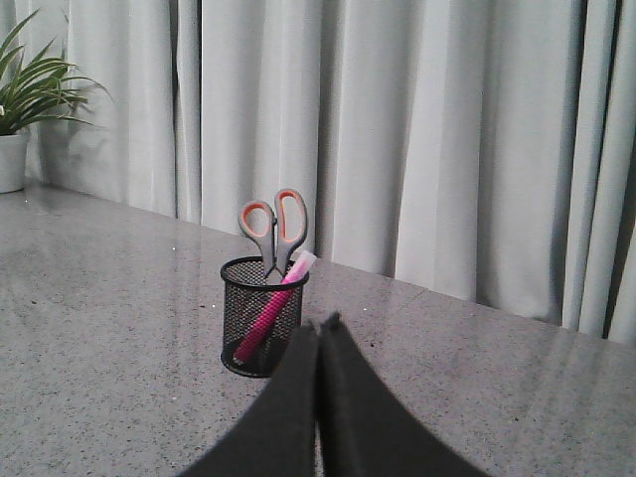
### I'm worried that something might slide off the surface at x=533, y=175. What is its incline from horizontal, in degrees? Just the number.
88

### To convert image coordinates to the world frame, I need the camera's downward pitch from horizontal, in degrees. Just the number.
16

